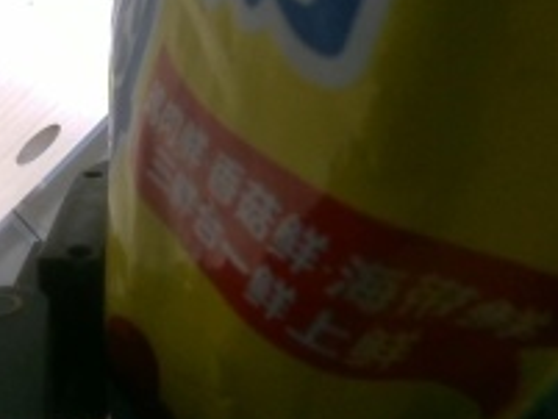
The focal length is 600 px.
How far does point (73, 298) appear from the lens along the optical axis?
0.080 m

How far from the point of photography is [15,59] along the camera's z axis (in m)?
0.359

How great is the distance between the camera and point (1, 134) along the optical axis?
0.435 m

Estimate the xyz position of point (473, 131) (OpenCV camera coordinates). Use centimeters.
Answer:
(1.3, -0.6, 4.5)

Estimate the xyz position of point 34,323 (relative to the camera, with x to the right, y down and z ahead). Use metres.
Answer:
(-0.029, 0.014, 0.068)

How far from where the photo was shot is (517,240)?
49 mm

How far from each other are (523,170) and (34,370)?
0.050 m

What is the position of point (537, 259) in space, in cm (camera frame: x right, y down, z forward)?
(1.9, 0.4, 5.0)

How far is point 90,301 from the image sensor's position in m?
0.080

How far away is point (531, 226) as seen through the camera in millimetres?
49

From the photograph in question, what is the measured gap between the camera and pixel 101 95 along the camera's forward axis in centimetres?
53.5

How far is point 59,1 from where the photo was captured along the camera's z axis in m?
0.341

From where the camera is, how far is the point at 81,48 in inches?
16.61
